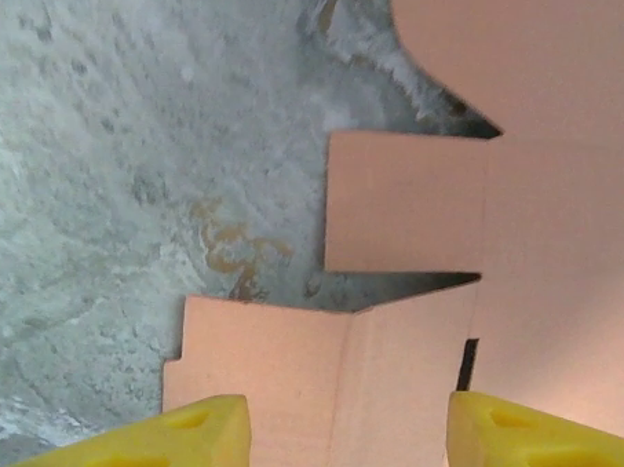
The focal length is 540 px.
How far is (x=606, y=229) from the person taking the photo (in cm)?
18.5

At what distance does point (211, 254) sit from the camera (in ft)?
0.418

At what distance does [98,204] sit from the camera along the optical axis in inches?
4.51

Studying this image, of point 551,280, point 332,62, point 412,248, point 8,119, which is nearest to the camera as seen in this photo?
point 8,119

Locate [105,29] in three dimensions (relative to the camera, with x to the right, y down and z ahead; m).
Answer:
(-0.041, -0.040, 0.108)

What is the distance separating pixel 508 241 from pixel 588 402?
0.075 meters

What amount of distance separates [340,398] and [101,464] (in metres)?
0.069

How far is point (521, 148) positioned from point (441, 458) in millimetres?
96

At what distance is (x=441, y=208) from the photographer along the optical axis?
152 millimetres

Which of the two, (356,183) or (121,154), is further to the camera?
(356,183)

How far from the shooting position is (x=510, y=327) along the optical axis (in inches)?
6.47

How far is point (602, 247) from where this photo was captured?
18.5cm

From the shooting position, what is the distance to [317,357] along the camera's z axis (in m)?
0.128

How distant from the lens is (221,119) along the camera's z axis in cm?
12.1

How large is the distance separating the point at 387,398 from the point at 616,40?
13.4 cm

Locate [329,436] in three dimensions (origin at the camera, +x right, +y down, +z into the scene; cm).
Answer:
(0.5, 5.0, 13.3)

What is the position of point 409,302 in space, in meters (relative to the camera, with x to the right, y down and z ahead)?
(0.025, 0.018, 0.138)

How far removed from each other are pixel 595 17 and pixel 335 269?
4.52 inches

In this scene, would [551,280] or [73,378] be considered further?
[551,280]

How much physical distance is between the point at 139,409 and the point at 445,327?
0.081 meters

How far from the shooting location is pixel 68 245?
0.374 ft

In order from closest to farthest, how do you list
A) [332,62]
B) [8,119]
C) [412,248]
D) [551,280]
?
[8,119]
[332,62]
[412,248]
[551,280]

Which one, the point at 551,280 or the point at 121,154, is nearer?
the point at 121,154
